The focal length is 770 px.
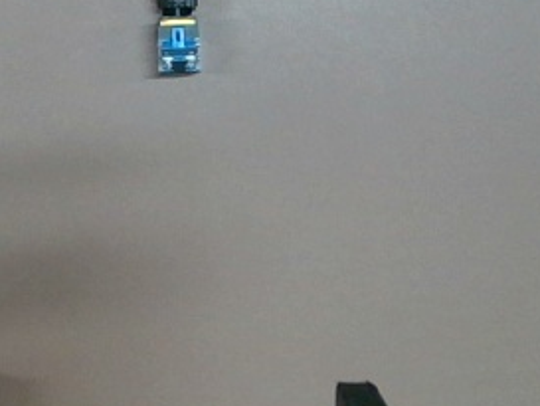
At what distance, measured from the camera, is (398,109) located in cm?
59.1

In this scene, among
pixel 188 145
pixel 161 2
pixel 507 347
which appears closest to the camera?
pixel 161 2

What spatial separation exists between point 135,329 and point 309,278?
0.140 m

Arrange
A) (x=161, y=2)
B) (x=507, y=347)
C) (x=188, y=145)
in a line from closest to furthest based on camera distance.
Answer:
(x=161, y=2), (x=188, y=145), (x=507, y=347)

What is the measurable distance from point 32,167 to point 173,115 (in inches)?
4.44

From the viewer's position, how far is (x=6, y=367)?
588 millimetres

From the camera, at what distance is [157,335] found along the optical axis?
0.600 metres

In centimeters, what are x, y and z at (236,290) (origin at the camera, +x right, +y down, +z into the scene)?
(-2.7, 6.6, 60.1)

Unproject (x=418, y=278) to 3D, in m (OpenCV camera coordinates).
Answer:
(0.111, 0.056, 0.619)

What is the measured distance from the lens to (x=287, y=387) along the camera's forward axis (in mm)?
623

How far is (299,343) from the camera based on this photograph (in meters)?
0.617

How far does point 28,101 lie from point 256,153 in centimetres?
17.5

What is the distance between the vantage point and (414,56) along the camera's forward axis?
1.916 feet

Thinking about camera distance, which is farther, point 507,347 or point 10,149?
point 507,347

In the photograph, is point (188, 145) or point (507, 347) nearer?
point (188, 145)

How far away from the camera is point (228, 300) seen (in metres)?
0.602

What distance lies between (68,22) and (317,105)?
0.196 metres

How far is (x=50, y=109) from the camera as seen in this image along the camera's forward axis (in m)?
0.553

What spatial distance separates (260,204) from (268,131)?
0.056 m

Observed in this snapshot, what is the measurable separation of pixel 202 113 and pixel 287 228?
109 millimetres

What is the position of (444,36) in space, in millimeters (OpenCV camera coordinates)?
(128, -125, 584)

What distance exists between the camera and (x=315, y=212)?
0.598 m
